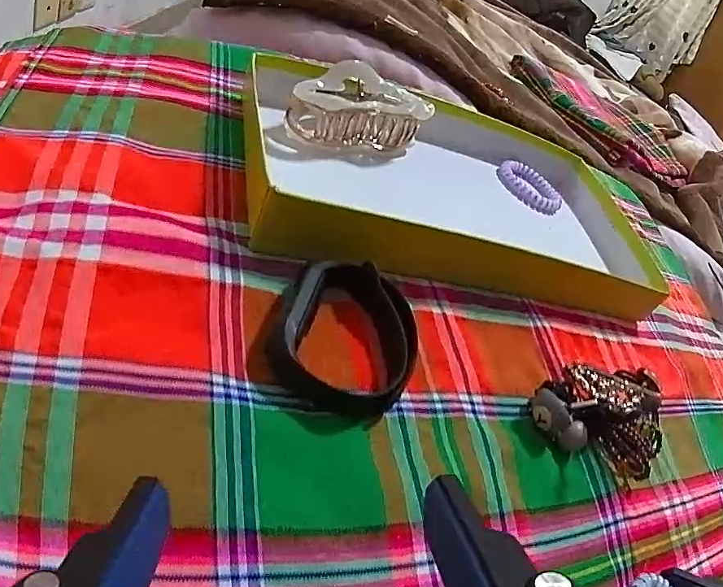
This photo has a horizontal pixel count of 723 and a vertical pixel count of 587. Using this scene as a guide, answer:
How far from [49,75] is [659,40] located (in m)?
2.929

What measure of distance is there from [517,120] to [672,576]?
0.535 m

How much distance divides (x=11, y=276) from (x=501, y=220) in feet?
0.904

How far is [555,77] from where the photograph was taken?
2.807 ft

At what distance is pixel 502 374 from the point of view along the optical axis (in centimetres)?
22.3

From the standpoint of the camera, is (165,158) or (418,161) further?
(418,161)

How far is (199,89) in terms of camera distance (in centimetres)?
29.1

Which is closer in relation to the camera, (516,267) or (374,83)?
(516,267)

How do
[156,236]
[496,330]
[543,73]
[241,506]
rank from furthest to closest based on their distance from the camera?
1. [543,73]
2. [496,330]
3. [156,236]
4. [241,506]

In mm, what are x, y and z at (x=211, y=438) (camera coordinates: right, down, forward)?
(-47, 45, 147)

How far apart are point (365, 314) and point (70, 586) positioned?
162mm

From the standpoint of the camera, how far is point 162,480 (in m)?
0.132

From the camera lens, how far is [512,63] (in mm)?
826

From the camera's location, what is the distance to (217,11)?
1.605 feet

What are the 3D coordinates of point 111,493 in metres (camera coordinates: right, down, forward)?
(-0.071, 0.057, 0.122)

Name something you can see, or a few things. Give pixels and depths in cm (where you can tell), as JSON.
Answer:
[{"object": "plaid cloth", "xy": [58, 284], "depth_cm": 15.5}, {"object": "purple coil hair tie", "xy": [534, 179]}, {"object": "black wristband", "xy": [343, 341], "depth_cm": 19.7}, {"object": "yellow-rimmed box", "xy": [368, 232], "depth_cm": 21.1}, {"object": "brown blanket", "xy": [424, 0], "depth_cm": 69.4}]

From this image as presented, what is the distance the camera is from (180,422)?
0.478 ft

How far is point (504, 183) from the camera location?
0.353 m
